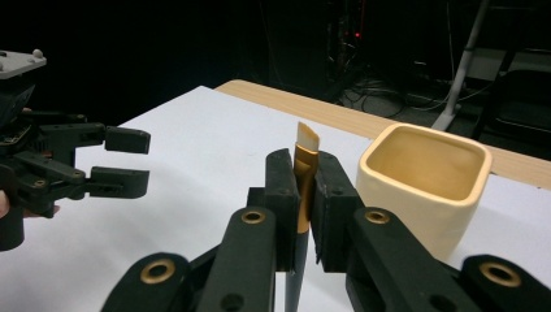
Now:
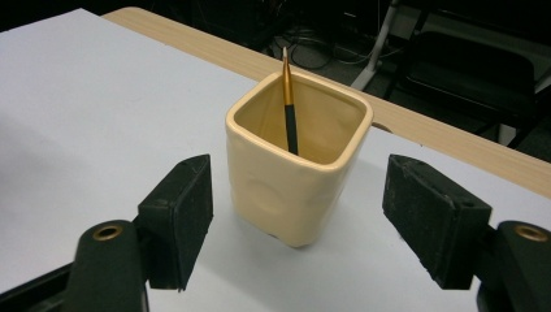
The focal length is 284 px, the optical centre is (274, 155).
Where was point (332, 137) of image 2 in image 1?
[445, 179]
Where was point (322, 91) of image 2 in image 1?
[436, 139]
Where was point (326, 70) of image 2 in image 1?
[400, 118]
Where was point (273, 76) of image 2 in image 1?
[390, 128]
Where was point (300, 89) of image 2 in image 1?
[414, 138]
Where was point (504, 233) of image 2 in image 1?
on the gripper
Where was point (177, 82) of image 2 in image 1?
[283, 138]
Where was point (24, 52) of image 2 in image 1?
[167, 122]
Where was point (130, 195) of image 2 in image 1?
hidden
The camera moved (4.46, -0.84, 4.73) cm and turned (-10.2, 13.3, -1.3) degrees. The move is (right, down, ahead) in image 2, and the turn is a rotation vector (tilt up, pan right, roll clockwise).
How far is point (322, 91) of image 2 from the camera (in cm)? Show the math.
Same point in image 1: (436, 139)
Lens distortion: small
With the camera's turn undone = (436, 139) rotated by (10.2, -13.3, 1.3) degrees = (361, 94)
Parallax in x = 361 - 322 = 39 px
Pixels from centre = 361 - 274 = 87 px
Depth = (focal length × move right - pixels from centre × move ahead) / parallax = (284 × 4.46 - 87 × 4.73) / 39 = (1266.64 - 411.51) / 39 = 855.13 / 39 = 21.9 cm
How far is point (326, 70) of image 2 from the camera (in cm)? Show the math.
Same point in image 1: (400, 118)
Lens distortion: small
With the camera's turn undone = (400, 118) rotated by (10.2, -13.3, 1.3) degrees = (332, 71)
Parallax in x = 332 - 326 = 6 px, too small to triangulate
Depth by eye ≈ 167.6 cm
